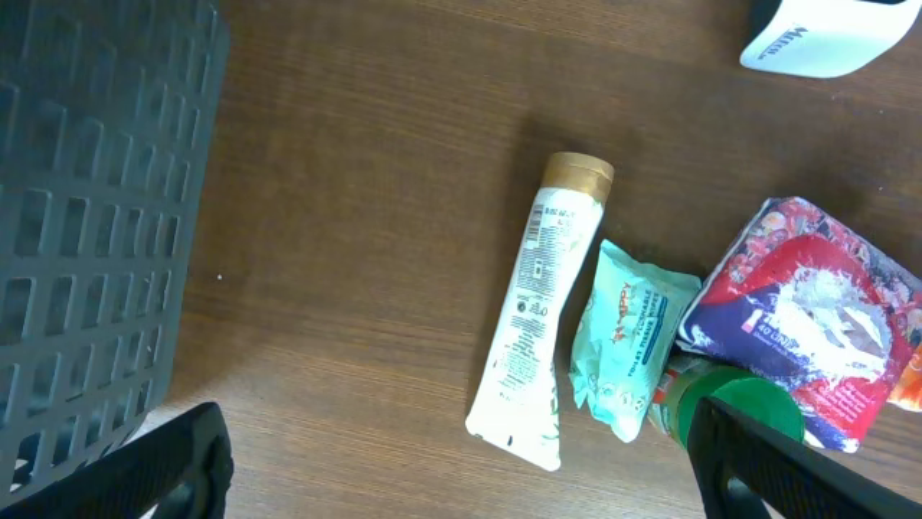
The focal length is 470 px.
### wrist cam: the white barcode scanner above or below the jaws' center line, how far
Up by 7.0 centimetres.

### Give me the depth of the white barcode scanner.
31.8 centimetres.

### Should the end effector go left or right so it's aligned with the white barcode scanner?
Right.

